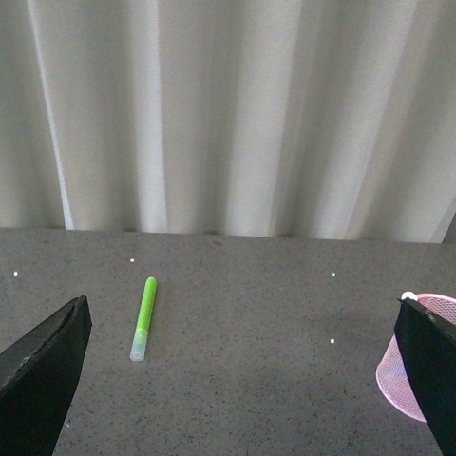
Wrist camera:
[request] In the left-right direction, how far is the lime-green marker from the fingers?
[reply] 8.3 cm left.
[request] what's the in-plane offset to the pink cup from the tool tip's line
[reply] 4.3 cm right, 0.1 cm down.
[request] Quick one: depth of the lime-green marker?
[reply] Around 46.7 cm.
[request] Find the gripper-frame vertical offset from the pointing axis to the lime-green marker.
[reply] 25.4 cm down.
